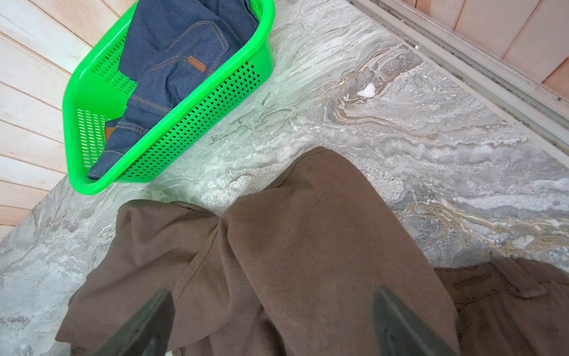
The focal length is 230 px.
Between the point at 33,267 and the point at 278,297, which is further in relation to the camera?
the point at 33,267

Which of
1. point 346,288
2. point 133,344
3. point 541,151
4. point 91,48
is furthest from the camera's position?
point 91,48

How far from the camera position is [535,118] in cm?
25.7

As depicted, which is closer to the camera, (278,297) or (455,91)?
(278,297)

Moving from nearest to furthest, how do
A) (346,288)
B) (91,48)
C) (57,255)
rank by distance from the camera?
(346,288) → (91,48) → (57,255)

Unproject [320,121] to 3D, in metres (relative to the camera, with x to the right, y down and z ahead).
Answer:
(0.047, -0.073, 0.315)

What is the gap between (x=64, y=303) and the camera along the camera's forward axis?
406mm

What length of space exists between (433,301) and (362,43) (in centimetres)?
29.3

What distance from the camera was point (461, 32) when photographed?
1.056 feet

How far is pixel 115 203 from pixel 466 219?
52.5cm

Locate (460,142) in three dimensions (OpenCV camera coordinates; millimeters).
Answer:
(183, -36, 255)

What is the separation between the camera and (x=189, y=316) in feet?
0.82

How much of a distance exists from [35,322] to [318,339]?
1.914 ft

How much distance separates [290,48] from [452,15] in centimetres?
22.0

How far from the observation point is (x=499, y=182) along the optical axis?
0.24 metres

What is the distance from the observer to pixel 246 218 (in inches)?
8.68

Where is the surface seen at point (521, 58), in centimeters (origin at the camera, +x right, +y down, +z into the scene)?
(27.5, -13.0, 28.4)

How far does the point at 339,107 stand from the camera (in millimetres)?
310

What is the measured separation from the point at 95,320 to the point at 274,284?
0.904 feet

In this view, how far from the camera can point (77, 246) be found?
0.43m

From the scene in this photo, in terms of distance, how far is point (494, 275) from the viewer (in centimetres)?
20.8

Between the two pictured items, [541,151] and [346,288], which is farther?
[541,151]

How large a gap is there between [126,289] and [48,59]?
39.2 cm
